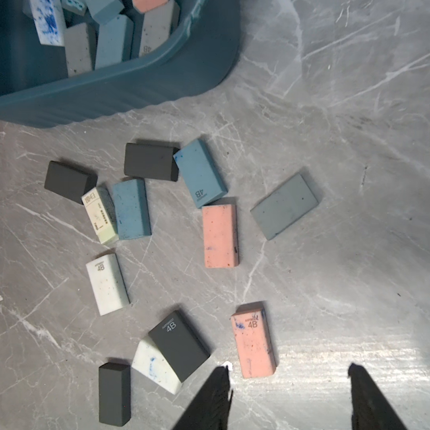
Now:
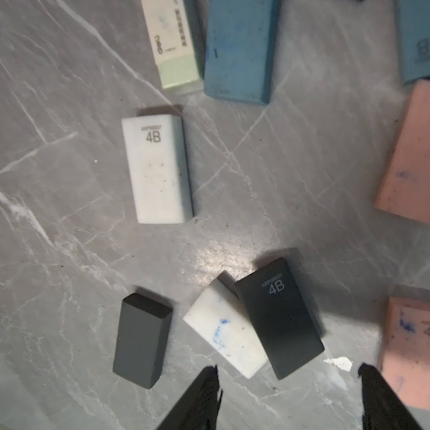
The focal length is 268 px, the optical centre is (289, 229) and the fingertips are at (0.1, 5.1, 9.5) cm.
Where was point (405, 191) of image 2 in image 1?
[213, 255]
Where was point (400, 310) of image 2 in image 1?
[234, 317]
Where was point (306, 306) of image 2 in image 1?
[195, 334]
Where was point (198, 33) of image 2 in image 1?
[112, 216]
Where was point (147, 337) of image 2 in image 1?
[114, 387]
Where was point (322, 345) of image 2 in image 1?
[208, 355]
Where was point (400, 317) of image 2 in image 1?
[235, 322]
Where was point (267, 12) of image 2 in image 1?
[137, 199]
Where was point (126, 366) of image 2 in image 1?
[105, 415]
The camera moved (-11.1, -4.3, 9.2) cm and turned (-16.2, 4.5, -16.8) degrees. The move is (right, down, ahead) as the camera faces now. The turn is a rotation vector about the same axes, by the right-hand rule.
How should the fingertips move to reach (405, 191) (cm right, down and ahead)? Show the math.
In image 1: (213, 255)
Lens distortion: small
Corrected for the turn = (213, 255) rotated by (16.2, -4.5, 16.8) degrees = (195, 152)
Disparity in x = 195 - 405 = -210 px
Pixels from centre = 195 - 289 = -94 px
Depth = (focal length * move right - pixels from centre * move ahead) / disparity = (268 * (-11.1) - (-94) * 9.2) / (-210) = (-2974.8 - (-864.8)) / (-210) = -2110 / (-210) = 10.0 cm
Right of the camera = (x - centre x) * depth / focal length = (405 - 289) * 10.0 / 268 = 4.3 cm
Down from the camera = (y - centre y) * depth / focal length = (191 - 229) * 10.0 / 268 = -1.4 cm
From the fingertips = (right, down, depth) - fingertips = (4.3, -1.4, 10.0) - (0.1, 5.1, 9.5) = (4.2, -6.5, 0.5) cm
Would the fingertips close on that exact spot? no
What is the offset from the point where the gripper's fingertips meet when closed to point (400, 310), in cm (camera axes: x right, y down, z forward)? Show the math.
In image 1: (234, 317)
Lens distortion: small
Corrected for the turn = (234, 317) rotated by (16.2, -4.5, 16.8) degrees = (203, 218)
Disparity in x = 203 - 400 = -197 px
Pixels from centre = 203 - 289 = -86 px
Depth = (focal length * move right - pixels from centre * move ahead) / disparity = (268 * (-11.1) - (-86) * 9.2) / (-197) = (-2974.8 - (-791.2)) / (-197) = -2183.6 / (-197) = 11.1 cm
Right of the camera: about 4.6 cm
Down from the camera: about 3.1 cm
From the fingertips = (right, down, depth) - fingertips = (4.6, 3.1, 11.1) - (0.1, 5.1, 9.5) = (4.5, -2.0, 1.6) cm
Would the fingertips close on that exact spot? no
